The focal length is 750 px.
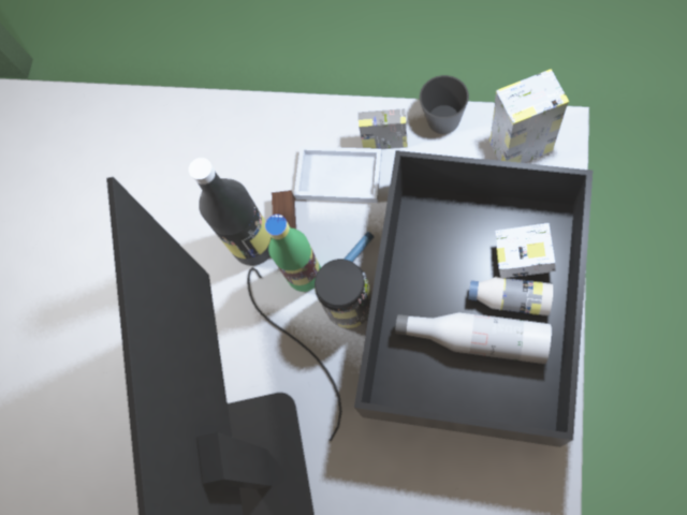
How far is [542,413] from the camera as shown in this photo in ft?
3.704

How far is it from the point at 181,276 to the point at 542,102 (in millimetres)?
580

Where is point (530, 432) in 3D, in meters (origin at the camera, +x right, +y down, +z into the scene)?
(0.253, 0.237, 1.010)

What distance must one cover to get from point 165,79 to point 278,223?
126.0 cm

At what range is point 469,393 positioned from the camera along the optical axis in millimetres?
1152

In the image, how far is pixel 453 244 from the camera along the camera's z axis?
123.1 cm

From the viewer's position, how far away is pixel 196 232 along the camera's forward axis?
4.254 feet

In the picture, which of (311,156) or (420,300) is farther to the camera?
(311,156)

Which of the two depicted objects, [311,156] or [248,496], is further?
[311,156]

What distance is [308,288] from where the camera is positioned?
48.17 inches

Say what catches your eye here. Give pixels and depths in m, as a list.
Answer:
- bottle (231, 215): 1.077 m
- box (527, 118): 1.109 m

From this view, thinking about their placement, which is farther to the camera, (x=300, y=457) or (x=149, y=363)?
(x=300, y=457)

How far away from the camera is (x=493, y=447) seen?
1125 millimetres

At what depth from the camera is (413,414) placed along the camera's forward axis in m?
1.037

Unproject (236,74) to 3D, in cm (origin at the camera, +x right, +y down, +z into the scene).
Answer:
(-29.8, -51.1, 211.1)

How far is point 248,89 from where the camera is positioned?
6.861 feet

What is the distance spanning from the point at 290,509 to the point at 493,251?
1.676ft

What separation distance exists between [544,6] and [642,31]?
0.884ft
